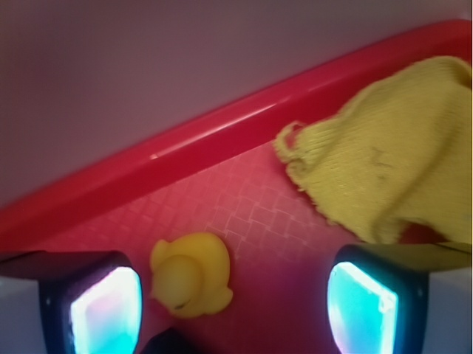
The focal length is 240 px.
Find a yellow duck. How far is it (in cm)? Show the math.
Pixel: (191, 274)
Edges: (187, 235), (194, 316)
Size in the image = √((194 - 187)² + (316 - 235)²) = 81 px
True size ≈ 3.5 cm
Depth = focal length × true size / size in the image = 240 × 3.5 / 81 = 10.4 cm
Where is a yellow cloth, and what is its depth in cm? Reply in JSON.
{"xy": [385, 155], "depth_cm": 10.8}
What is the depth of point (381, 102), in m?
0.113
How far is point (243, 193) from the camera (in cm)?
12.0
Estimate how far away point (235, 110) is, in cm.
11.9
